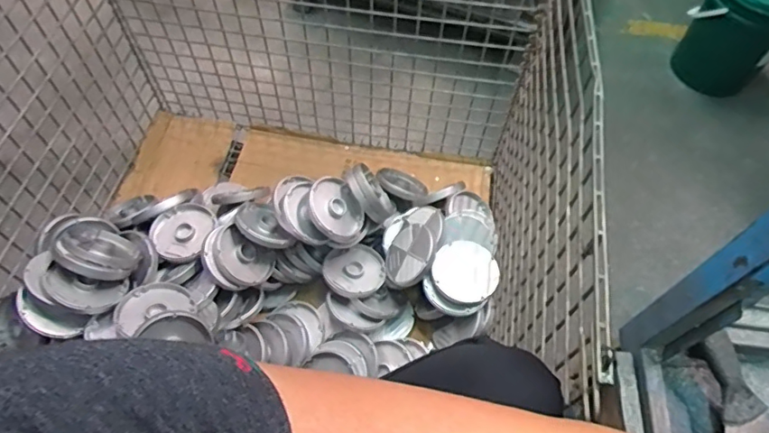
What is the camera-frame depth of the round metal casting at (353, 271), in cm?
118.2
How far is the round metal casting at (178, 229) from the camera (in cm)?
112.5
